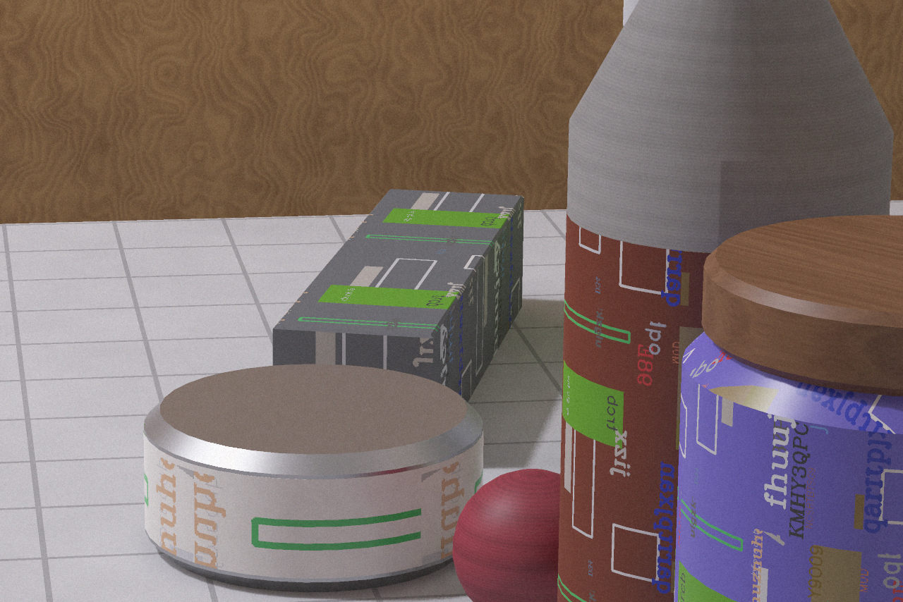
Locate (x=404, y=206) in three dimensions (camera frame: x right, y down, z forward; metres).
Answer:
(-0.015, -0.030, 0.977)

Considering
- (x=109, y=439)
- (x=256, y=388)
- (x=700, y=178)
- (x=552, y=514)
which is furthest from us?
(x=109, y=439)

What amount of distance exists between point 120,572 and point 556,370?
21.3 cm

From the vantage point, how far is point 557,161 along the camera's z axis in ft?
4.160

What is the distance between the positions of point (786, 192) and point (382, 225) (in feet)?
1.154

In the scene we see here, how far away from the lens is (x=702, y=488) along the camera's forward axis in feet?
1.846

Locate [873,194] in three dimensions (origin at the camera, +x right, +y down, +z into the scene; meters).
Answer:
(0.085, -0.021, 0.626)

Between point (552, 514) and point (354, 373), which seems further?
point (354, 373)

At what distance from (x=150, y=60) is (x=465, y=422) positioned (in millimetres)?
492

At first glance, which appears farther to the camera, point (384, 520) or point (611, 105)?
point (384, 520)

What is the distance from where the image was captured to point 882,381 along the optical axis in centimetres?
53.5

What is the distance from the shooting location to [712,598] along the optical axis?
1.849 ft

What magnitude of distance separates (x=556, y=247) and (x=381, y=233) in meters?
0.153

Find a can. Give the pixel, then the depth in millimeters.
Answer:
(310,476), 738 millimeters

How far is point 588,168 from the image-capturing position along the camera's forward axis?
62.9 centimetres

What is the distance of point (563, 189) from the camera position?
1271 millimetres

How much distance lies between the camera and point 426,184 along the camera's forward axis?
1.261m

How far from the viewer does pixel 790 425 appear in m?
0.541
